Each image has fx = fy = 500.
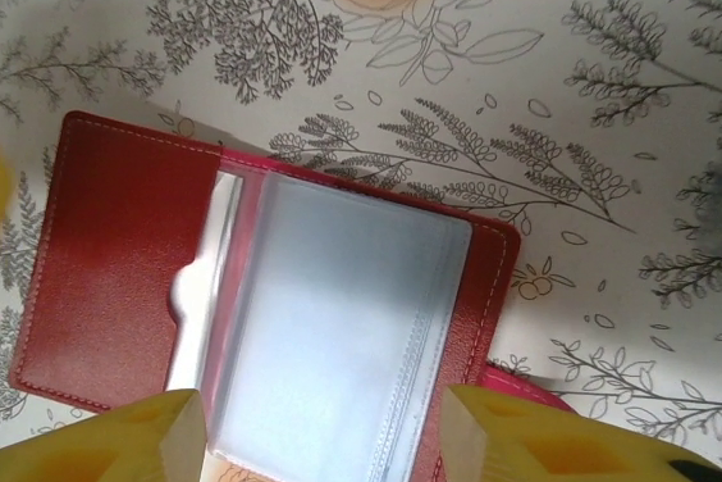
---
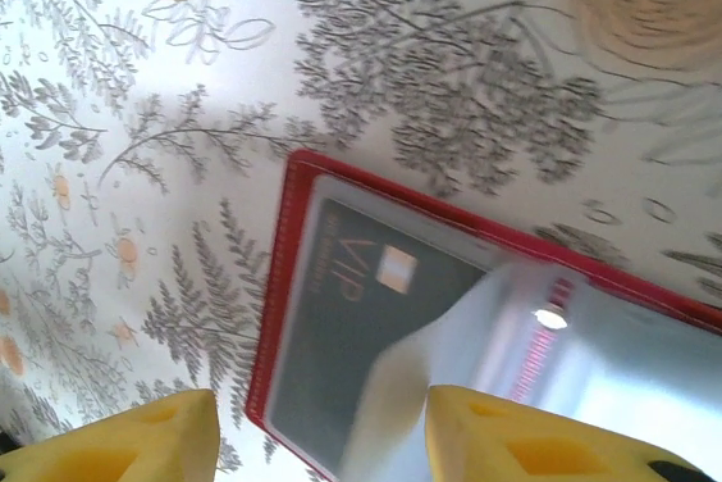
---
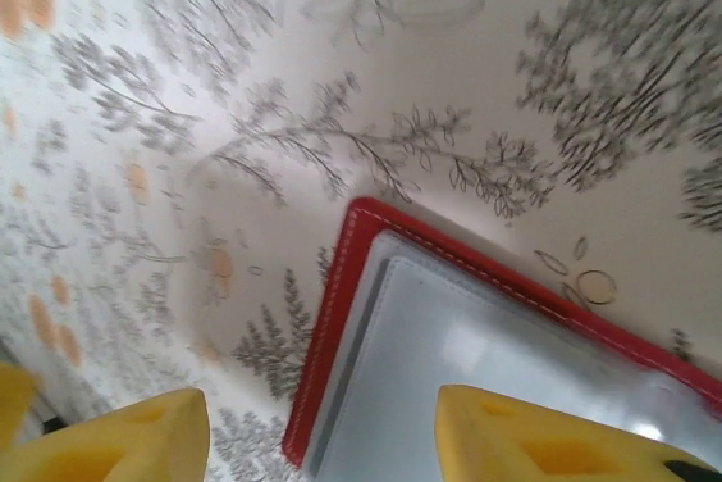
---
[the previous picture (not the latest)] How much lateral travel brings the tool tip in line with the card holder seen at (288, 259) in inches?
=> left 0.4
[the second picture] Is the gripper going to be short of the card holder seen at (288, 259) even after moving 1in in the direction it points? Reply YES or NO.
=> YES
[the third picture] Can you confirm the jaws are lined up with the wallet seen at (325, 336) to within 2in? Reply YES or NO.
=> YES
